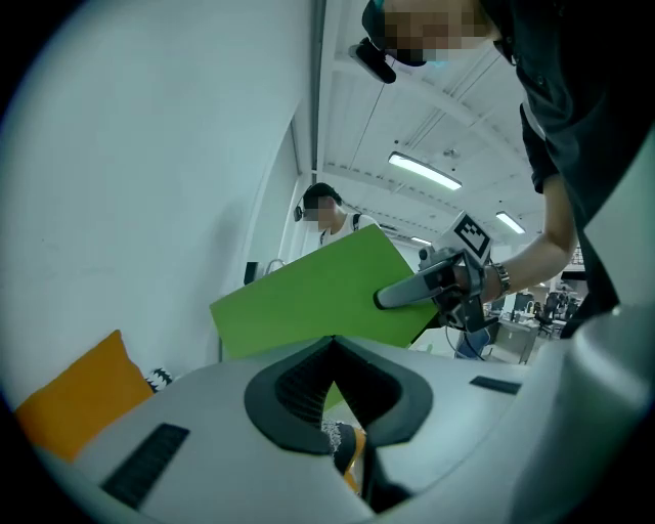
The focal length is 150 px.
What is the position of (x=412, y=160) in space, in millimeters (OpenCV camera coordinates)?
(1046, -1247, 1609)

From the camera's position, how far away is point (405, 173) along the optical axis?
2.32 m

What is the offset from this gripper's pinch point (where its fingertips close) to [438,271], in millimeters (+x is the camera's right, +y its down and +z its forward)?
(133, -37, 67)

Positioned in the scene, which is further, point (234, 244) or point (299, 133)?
point (299, 133)

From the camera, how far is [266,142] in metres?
0.74

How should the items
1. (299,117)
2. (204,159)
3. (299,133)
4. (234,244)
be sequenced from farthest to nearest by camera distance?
(299,133)
(299,117)
(234,244)
(204,159)

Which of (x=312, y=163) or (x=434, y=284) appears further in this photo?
(x=312, y=163)

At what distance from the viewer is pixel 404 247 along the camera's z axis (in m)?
5.32

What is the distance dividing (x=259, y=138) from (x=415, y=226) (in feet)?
16.33

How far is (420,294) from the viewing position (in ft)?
0.56

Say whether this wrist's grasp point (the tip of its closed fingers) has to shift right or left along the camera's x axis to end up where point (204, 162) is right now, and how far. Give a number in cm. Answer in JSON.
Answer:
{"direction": "left", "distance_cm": 41.1}

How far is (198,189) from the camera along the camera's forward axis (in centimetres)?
38.3

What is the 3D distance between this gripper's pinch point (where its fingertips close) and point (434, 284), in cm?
14.3

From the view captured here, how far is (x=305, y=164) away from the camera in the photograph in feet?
7.30

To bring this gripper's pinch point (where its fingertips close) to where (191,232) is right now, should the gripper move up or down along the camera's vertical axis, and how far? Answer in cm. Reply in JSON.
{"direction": "up", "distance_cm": 14.0}

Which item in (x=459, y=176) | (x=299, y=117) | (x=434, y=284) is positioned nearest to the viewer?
(x=434, y=284)

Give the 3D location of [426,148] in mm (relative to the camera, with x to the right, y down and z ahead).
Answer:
(1315, -1506, 1637)

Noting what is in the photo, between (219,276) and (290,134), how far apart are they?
5.794ft

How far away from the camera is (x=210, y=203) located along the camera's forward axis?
18.28 inches

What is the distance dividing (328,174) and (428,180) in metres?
1.82

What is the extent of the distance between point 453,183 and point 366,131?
1.40 meters

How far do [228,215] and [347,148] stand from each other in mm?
2232

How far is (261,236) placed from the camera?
157.5 centimetres

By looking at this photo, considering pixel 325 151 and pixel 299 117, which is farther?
pixel 325 151

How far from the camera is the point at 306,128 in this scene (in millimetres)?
1480

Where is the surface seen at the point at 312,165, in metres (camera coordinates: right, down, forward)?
(-0.294, -1.632, 2.432)

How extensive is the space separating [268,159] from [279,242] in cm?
166.9
